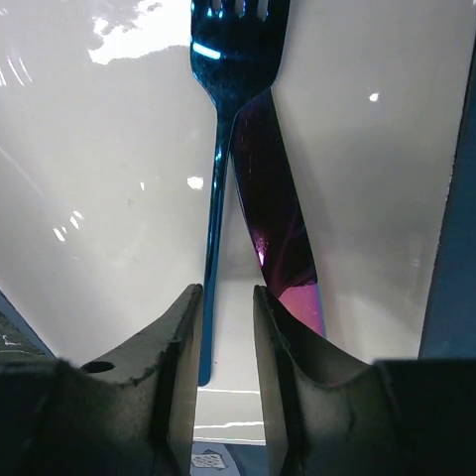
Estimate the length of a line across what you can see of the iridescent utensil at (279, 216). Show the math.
Actual size: about 1.9 cm
Edge pixels: (247, 225), (301, 211)
Size in pixels = sqrt((301 - 247)^2 + (225 - 211)^2) = 56 px
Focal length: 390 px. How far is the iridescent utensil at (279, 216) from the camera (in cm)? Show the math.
Distance from the camera = focal length * actual size / size in pixels = 390 * 1.9 / 56 = 13.2 cm
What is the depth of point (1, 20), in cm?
9.6
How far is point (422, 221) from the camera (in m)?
0.133
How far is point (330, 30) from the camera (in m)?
0.097
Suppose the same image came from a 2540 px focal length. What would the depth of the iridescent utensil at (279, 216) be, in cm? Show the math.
Distance from the camera = focal length * actual size / size in pixels = 2540 * 1.9 / 56 = 86.2 cm
